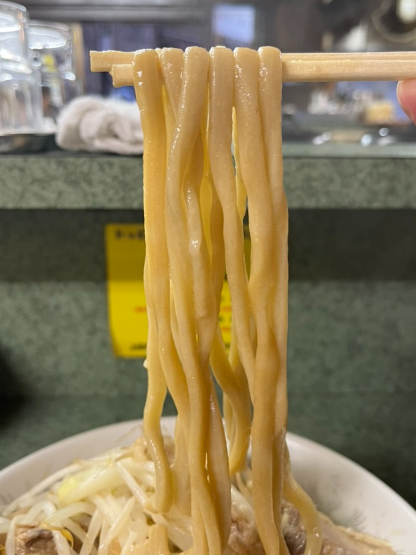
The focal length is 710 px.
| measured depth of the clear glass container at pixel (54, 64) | 32.5 in. |
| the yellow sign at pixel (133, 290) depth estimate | 27.9 in. |
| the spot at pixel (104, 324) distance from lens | 28.5 in. |
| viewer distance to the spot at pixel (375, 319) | 28.7 in. |
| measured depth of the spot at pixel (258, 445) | 19.0 in. |
